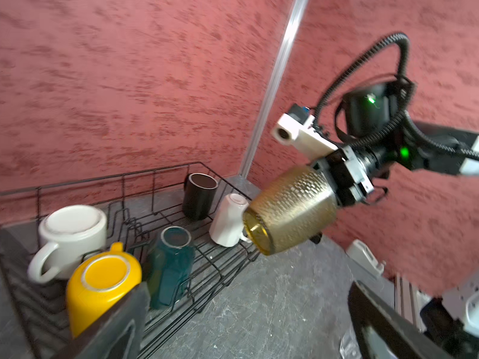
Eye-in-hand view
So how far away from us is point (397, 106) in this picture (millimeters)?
258
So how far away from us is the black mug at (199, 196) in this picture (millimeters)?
535
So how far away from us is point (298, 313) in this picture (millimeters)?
450
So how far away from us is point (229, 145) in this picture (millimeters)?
871
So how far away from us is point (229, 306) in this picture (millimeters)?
416
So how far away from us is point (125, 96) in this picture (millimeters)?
479
